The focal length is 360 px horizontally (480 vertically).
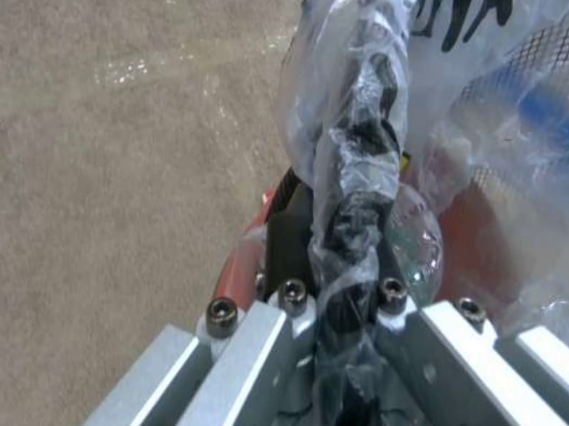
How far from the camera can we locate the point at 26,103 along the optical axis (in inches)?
18.44

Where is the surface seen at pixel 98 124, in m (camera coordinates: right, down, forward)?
(-0.261, -0.093, 0.496)

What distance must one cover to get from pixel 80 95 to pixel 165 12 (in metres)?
0.186

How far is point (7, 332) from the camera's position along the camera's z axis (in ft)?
1.277

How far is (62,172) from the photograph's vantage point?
459 millimetres

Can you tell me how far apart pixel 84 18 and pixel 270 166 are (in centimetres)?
33.1

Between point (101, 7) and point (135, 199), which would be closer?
point (135, 199)

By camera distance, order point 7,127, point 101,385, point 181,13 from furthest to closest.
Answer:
point 181,13 > point 7,127 > point 101,385

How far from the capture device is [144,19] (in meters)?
0.577

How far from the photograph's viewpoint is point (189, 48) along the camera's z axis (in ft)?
1.947

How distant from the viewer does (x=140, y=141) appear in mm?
512

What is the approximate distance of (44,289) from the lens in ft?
1.359

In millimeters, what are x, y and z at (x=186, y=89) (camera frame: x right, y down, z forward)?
(-157, -149, 566)

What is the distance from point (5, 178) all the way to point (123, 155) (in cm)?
13.5

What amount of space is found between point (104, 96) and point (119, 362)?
28.3 cm

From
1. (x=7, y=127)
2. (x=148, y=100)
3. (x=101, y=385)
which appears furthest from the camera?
(x=148, y=100)

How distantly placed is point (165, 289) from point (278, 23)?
442 millimetres

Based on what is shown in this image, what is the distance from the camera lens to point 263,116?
1.992 feet

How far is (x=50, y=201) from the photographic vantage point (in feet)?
1.454

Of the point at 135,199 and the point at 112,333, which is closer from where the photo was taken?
the point at 112,333

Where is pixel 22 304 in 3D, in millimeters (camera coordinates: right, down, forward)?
(-296, 78, 402)

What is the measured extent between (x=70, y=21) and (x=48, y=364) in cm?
37.3

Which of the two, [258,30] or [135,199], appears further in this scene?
[258,30]
